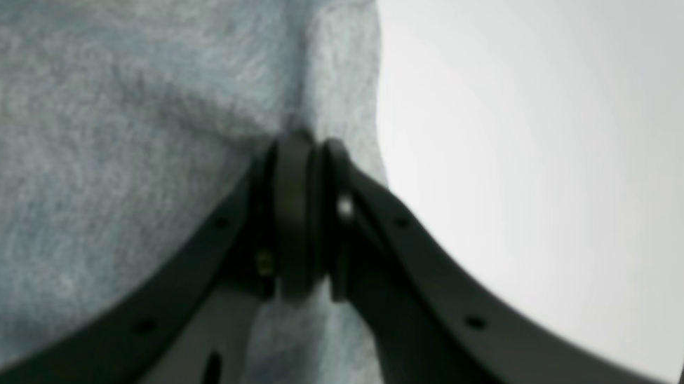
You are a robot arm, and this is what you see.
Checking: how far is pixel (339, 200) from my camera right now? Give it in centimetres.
Maybe 9.1 cm.
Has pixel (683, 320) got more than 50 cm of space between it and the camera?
no
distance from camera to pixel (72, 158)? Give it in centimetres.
That's 12.0 cm.
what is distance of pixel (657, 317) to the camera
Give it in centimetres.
The depth is 21.1 cm.
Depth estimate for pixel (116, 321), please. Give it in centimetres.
5.7 cm or so.
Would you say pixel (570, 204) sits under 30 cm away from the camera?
yes
